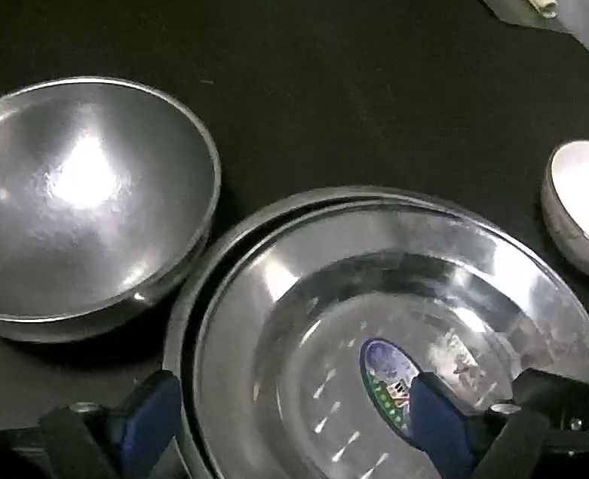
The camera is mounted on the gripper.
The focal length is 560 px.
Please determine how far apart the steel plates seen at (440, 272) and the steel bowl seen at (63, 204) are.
about 16.5 centimetres
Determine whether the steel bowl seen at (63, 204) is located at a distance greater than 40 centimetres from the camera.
no
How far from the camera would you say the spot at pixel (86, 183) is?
about 24.0 centimetres
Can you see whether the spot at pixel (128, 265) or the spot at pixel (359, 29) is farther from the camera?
the spot at pixel (359, 29)
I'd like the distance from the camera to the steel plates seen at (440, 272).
about 22.7 centimetres
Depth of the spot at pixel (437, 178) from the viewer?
about 30.1 centimetres
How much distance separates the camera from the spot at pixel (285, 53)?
about 35.8 centimetres
